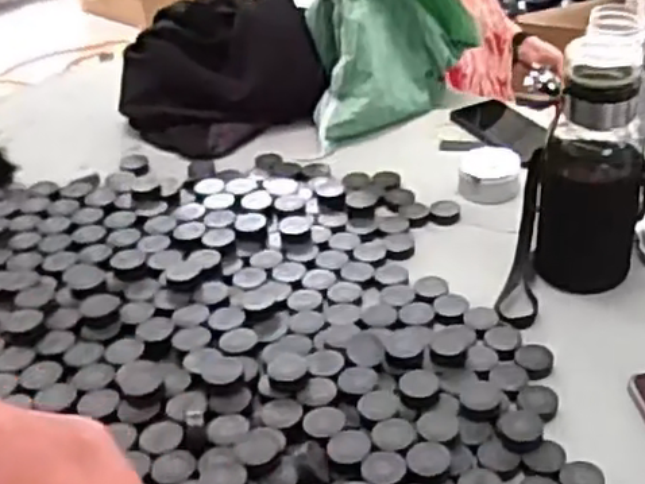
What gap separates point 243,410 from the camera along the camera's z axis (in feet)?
2.21

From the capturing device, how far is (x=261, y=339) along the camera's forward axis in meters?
0.74

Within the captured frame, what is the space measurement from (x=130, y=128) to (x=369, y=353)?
0.55 m

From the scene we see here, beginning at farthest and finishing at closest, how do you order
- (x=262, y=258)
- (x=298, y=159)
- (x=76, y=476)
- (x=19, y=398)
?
(x=298, y=159) > (x=262, y=258) > (x=19, y=398) > (x=76, y=476)

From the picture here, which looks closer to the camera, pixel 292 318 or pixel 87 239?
pixel 292 318

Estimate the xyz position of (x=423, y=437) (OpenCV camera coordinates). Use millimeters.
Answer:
(75, 147, 622)

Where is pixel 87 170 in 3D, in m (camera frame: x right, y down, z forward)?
(-0.266, -0.079, 1.021)

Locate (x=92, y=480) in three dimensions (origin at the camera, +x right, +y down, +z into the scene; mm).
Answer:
(-51, 53, 192)

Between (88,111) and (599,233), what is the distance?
0.71 metres

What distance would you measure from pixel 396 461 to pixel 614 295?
0.30m

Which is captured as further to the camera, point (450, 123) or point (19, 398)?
point (450, 123)

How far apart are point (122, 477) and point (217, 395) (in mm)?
488

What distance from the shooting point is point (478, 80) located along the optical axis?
1.48 meters

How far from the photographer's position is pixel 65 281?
0.82 m

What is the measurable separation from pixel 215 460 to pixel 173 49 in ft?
2.08

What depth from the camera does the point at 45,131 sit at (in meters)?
1.14

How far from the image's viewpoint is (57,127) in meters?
1.15

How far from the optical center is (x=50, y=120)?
3.826ft

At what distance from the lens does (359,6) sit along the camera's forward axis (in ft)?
3.41

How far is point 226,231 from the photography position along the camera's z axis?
0.89 m

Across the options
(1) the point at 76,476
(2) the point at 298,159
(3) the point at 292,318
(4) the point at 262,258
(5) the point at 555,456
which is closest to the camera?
(1) the point at 76,476

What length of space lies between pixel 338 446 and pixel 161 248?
327 millimetres

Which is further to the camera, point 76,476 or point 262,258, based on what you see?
point 262,258
